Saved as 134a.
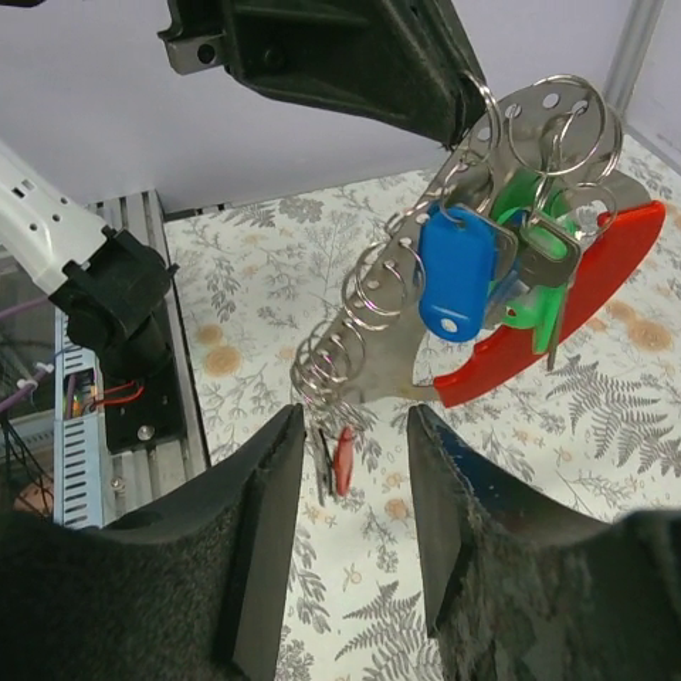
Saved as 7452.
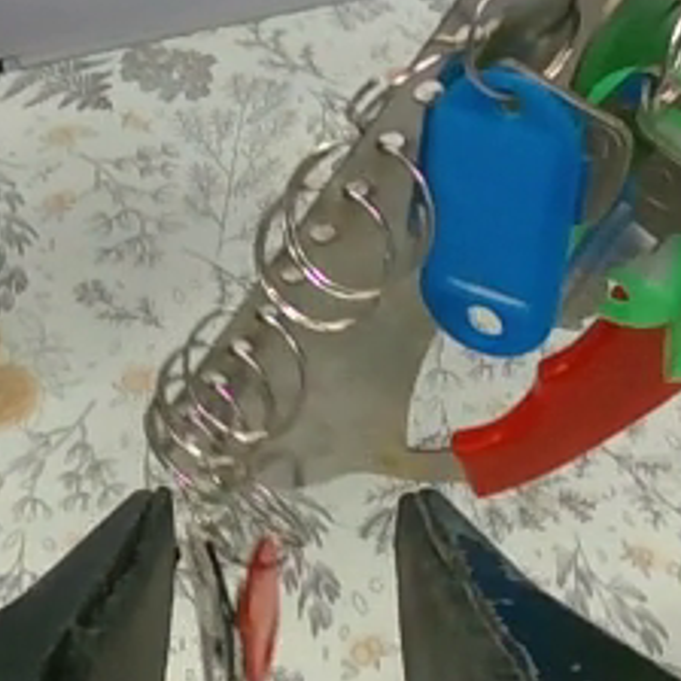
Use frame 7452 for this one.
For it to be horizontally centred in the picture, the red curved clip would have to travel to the left.
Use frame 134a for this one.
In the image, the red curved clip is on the right.
